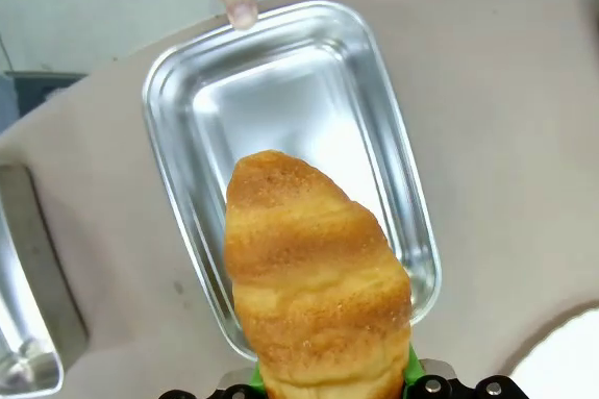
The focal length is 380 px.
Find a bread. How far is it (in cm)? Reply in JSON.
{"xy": [318, 317], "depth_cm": 9.9}
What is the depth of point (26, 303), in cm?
26.7
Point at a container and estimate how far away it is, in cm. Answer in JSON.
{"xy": [180, 79], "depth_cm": 19.6}
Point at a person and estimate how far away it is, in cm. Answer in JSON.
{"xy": [240, 6], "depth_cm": 16.4}
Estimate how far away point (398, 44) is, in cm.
22.7
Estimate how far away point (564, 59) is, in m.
0.224
